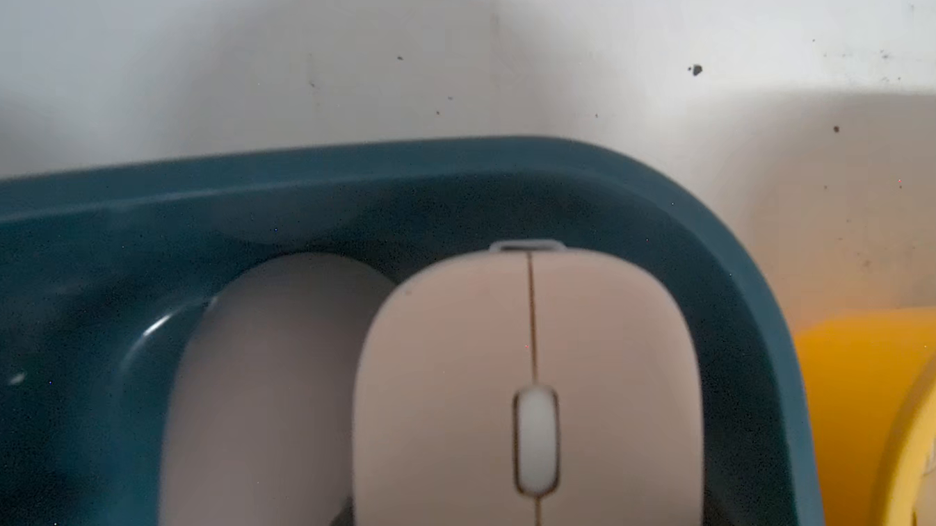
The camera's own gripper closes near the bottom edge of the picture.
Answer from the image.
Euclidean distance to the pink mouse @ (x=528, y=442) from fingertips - 3.3 cm.
